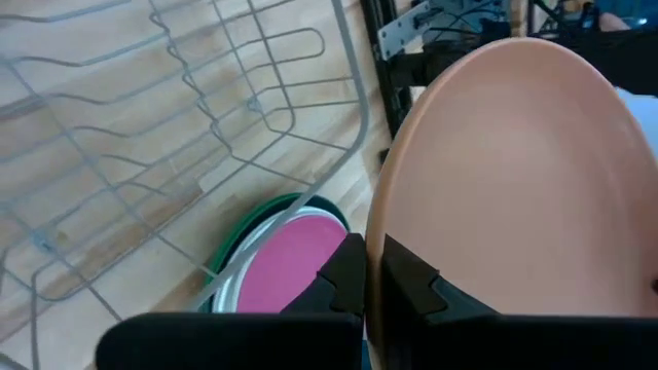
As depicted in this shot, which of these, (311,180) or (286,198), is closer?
(286,198)

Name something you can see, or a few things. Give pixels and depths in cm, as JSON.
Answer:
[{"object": "salmon plate", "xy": [514, 175], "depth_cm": 15.7}]

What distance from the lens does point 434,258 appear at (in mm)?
130

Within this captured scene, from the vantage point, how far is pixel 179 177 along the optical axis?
34.9cm

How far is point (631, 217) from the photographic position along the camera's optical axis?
177 millimetres

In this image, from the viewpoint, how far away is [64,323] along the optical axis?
0.290 metres

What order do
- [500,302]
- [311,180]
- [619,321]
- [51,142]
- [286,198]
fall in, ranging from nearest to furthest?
1. [619,321]
2. [500,302]
3. [51,142]
4. [286,198]
5. [311,180]

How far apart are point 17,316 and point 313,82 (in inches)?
15.48

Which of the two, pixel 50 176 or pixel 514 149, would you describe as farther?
pixel 50 176

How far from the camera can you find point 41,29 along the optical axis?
0.811 ft

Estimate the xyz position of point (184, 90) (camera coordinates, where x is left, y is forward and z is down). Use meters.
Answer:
(0.150, 0.337, -0.099)

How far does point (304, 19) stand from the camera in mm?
444

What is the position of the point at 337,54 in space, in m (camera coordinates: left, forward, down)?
(-0.008, 0.505, -0.203)

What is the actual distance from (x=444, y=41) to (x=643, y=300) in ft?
1.586

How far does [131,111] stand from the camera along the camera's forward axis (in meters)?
0.303

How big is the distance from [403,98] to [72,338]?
0.579 meters

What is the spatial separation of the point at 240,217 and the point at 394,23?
16.30 inches

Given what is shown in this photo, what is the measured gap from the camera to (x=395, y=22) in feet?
1.856
